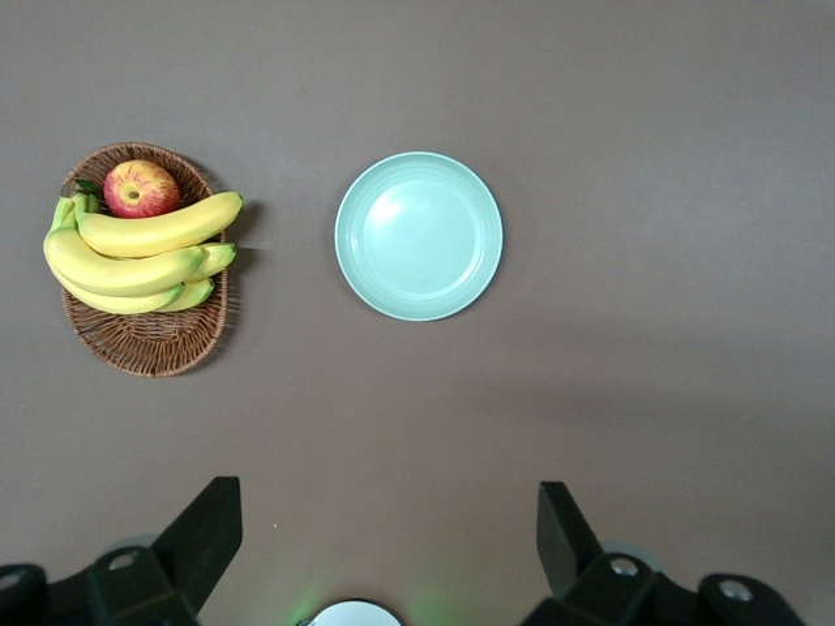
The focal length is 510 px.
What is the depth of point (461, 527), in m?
0.68
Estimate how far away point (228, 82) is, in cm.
59.6
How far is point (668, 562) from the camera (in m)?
0.68
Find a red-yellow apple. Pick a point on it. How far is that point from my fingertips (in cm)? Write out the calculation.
Where the fingertips would meet: pixel (389, 509), depth ≈ 16.4 cm
Red-yellow apple: pixel (141, 191), depth ≈ 54.9 cm
Forward = object depth - fingertip depth = 54.9 - 16.4 = 38.5 cm
Right of the fingertips ≈ -29.6 cm
Down from the fingertips ≈ -20.1 cm
Distance = √(forward² + right² + down²) = √(38.5² + (-29.6)² + (-20.1)²) = 52.6 cm
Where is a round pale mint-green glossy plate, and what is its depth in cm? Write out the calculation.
Position in the image: (419, 236)
Edge pixels: (418, 151), (418, 321)
Size in the image = 321 - 151 = 170 px
Real size ≈ 19.9 cm
Distance = focal length · real size / size in the image = 510 · 19.9 / 170 = 59.7 cm
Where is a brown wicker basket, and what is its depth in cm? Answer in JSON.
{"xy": [144, 342], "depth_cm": 64.0}
